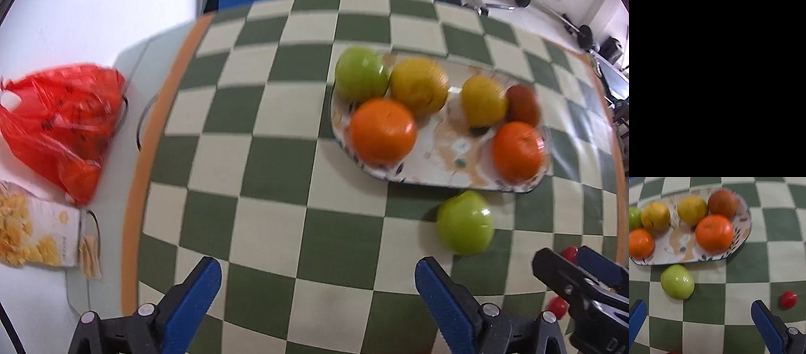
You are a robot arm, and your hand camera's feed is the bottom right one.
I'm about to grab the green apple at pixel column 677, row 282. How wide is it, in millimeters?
About 51 mm
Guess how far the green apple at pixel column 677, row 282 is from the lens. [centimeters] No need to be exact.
About 21 cm
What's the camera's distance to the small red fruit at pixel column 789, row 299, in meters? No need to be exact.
About 0.19 m
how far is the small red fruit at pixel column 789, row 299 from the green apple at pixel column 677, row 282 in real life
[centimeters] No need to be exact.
About 18 cm
